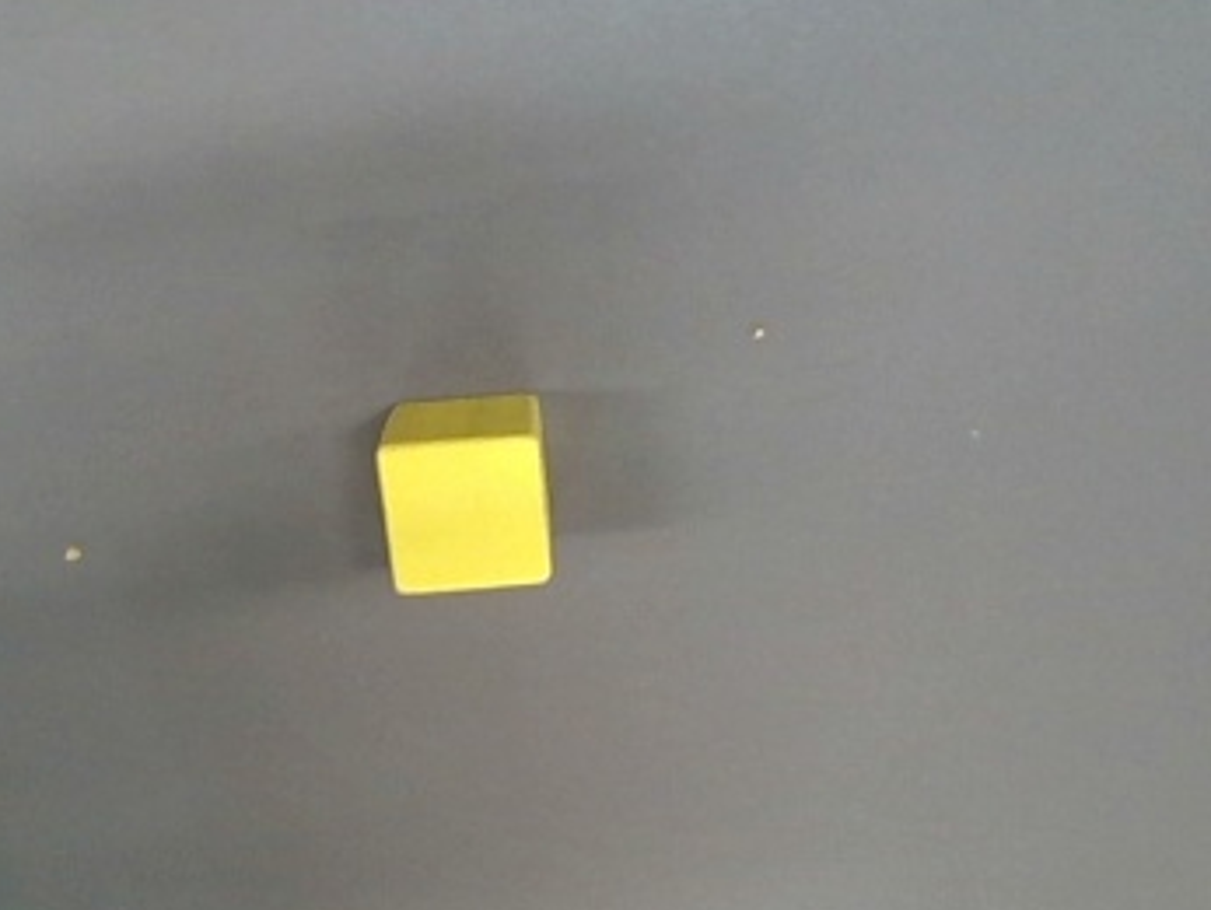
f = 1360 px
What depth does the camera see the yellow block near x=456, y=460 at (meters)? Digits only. 0.412
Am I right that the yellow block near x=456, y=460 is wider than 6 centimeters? No
